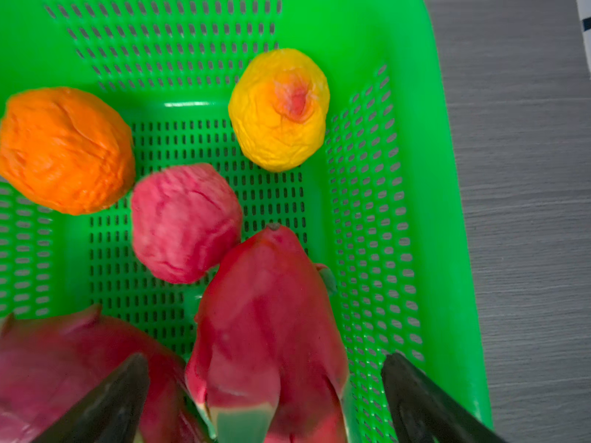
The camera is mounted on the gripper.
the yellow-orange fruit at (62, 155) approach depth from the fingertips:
0.07 metres
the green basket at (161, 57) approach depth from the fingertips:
0.13 metres
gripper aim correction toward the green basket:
0.08 metres to the left / 0.11 metres up
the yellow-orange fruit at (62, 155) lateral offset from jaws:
0.11 metres to the left
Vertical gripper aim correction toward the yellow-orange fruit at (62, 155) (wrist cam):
up
